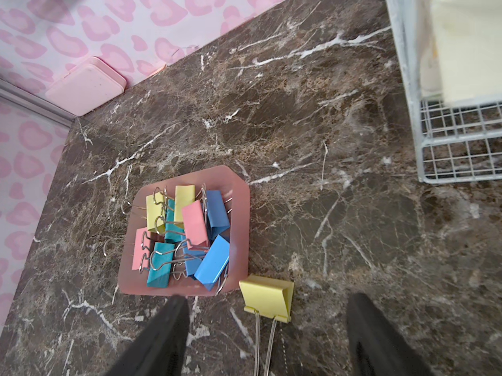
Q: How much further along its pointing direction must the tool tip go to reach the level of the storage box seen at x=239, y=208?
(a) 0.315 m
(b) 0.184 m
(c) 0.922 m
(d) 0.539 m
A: (b)
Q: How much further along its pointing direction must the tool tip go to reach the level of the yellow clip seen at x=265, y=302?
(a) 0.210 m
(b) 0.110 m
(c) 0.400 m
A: (b)
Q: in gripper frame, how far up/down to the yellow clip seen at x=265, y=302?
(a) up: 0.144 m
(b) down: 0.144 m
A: (b)
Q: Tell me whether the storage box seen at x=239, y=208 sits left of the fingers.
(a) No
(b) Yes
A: (b)
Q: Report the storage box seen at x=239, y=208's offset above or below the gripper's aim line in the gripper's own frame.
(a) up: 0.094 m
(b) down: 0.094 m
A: (b)
